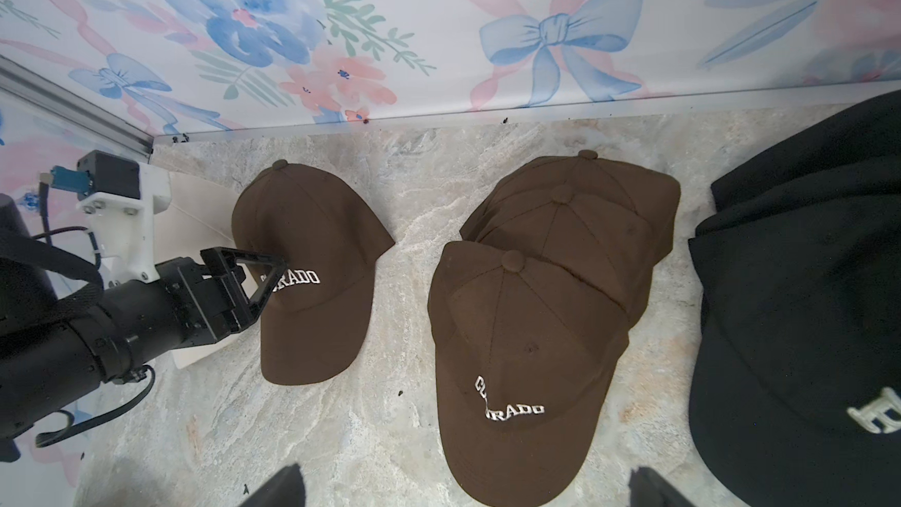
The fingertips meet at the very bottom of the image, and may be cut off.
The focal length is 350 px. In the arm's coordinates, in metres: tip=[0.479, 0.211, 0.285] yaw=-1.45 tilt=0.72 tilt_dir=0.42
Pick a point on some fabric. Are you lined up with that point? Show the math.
Fabric: at (841, 247)
Spot straight below the gripper: (534, 410)
Error right in the image ≈ 0.206 m
Error up in the image ≈ 0.105 m
Image right, in the arm's axes = (cos(yaw), sin(yaw)) = (cos(-1.45), sin(-1.45)) = (0.121, -0.993)
Image up, in the arm's axes = (-sin(yaw), cos(yaw)) = (0.993, 0.121)
Move = error right · image right + error up · image up = 0.206 · (0.121, -0.993) + 0.105 · (0.993, 0.121) = (0.129, -0.192) m
New position = tip + move = (0.479, 0.211) + (0.129, -0.192) = (0.608, 0.019) m
Distance to move = √(0.129² + (-0.192)²) = 0.231 m
Lined up (within 0.02 m)? 0.231 ≥ 0.02, so no
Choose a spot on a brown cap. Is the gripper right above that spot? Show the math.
Brown cap: at (303, 217)
Spot straight below the gripper: (534, 410)
Error right in the image ≈ -0.228 m
Error up in the image ≈ 0.173 m
Image right, in the arm's axes = (cos(yaw), sin(yaw)) = (cos(-1.45), sin(-1.45)) = (0.121, -0.993)
Image up, in the arm's axes = (-sin(yaw), cos(yaw)) = (0.993, 0.121)
Move = error right · image right + error up · image up = -0.228 · (0.121, -0.993) + 0.173 · (0.993, 0.121) = (0.144, 0.247) m
New position = tip + move = (0.479, 0.211) + (0.144, 0.247) = (0.623, 0.458) m
Distance to move = √(0.144² + 0.247²) = 0.286 m
Lined up (within 0.02 m)? 0.286 ≥ 0.02, so no
